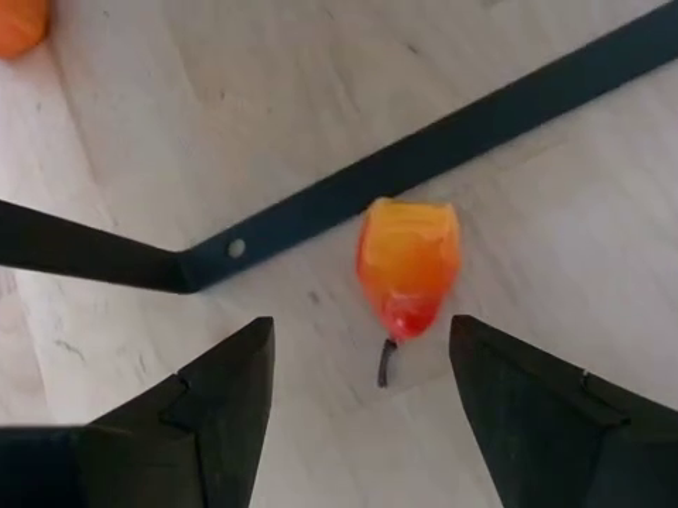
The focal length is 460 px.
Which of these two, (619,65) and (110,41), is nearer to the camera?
(619,65)

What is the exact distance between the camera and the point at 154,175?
156 mm

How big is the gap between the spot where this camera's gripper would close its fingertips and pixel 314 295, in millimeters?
30

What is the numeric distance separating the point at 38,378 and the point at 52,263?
0.287ft

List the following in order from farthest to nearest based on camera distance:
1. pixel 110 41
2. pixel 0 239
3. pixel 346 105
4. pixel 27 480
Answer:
pixel 110 41
pixel 346 105
pixel 0 239
pixel 27 480

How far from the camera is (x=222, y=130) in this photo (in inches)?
5.99

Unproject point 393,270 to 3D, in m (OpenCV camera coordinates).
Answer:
(0.013, 0.004, 0.108)

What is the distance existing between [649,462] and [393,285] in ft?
0.208

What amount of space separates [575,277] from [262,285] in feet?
0.288

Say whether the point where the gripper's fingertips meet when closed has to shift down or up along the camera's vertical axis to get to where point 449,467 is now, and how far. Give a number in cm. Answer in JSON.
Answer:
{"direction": "down", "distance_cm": 3.8}

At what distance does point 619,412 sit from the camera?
0.062m

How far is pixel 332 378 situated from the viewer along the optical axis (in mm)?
132

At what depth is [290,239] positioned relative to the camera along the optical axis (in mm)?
139

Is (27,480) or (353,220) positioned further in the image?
(353,220)

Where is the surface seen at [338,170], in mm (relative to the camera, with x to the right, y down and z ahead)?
(0, -26, 140)

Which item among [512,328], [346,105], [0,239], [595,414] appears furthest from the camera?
[346,105]

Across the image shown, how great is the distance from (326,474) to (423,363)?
0.042 m

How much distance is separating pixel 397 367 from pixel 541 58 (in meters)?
0.096

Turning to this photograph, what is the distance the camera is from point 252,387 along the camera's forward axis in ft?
0.266

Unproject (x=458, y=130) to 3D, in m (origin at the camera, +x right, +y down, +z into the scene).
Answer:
(0.034, -0.036, 0.133)

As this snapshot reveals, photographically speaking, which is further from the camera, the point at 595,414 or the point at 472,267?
the point at 472,267

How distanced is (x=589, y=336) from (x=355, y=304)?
6.1 centimetres

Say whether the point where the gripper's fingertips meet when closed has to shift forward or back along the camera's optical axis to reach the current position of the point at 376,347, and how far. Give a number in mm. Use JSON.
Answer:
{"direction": "forward", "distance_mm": 20}

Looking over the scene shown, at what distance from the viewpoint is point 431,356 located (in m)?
0.126

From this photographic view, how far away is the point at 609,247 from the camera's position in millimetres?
120

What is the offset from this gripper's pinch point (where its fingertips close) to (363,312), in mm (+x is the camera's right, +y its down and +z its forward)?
(2, -2, 23)

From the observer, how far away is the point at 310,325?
0.444ft
